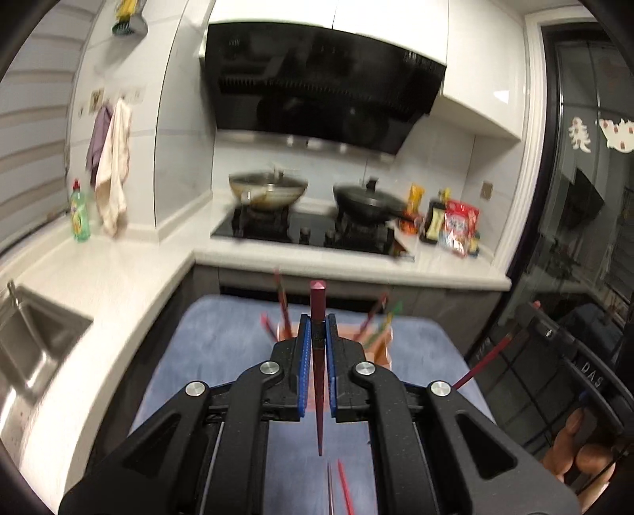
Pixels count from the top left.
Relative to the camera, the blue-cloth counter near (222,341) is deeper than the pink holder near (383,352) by three inches.
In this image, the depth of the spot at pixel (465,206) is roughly thirty-nine inches.
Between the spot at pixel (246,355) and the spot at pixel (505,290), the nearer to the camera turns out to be the spot at pixel (246,355).
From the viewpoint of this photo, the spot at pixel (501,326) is forty-two inches away.
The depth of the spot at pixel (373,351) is sixteen inches.
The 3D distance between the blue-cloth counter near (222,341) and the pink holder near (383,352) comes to thirteen inches.
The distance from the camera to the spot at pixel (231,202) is forty-seven inches.
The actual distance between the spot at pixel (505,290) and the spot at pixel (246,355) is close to forty-six inches.
